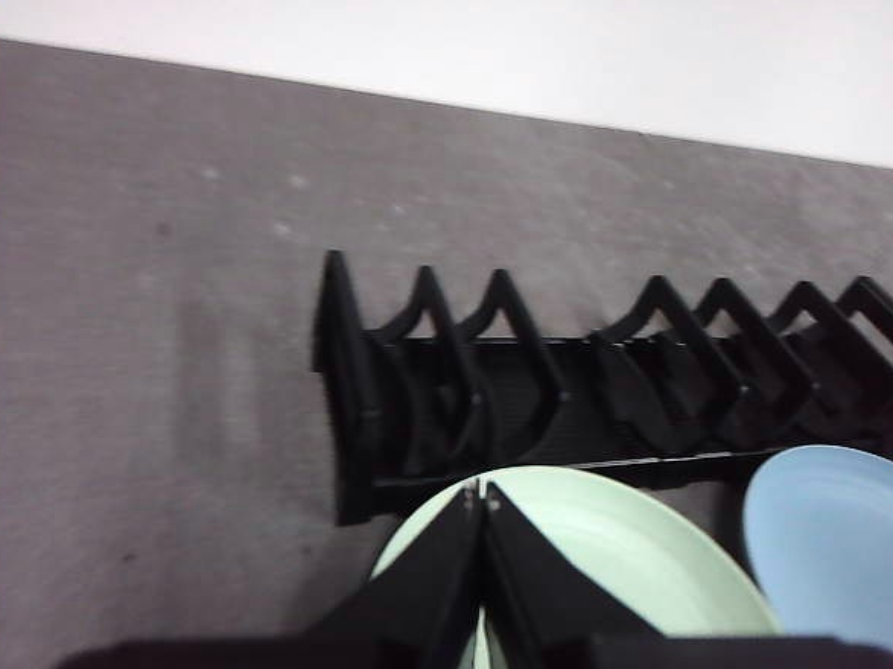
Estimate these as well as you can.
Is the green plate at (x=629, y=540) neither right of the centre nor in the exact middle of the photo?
no

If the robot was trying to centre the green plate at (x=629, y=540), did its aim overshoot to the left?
yes

